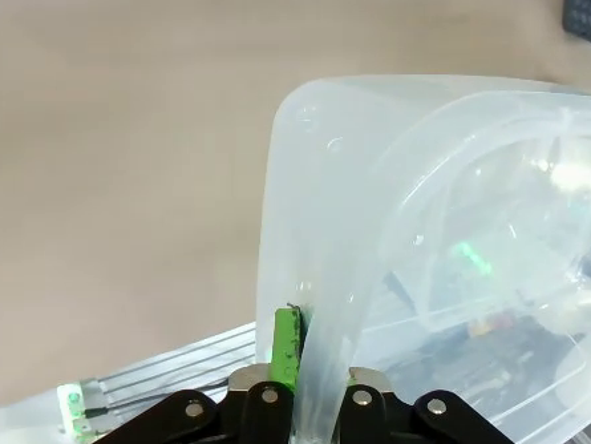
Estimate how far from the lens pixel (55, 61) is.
28.0 cm
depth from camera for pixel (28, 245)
33.6 cm
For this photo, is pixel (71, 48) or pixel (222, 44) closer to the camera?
pixel (71, 48)
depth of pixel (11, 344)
37.3 cm
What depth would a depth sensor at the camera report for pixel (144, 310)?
42.2 cm
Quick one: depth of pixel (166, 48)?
31.2 cm
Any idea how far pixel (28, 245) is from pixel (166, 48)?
18.5 cm
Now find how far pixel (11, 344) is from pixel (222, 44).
31.8 cm
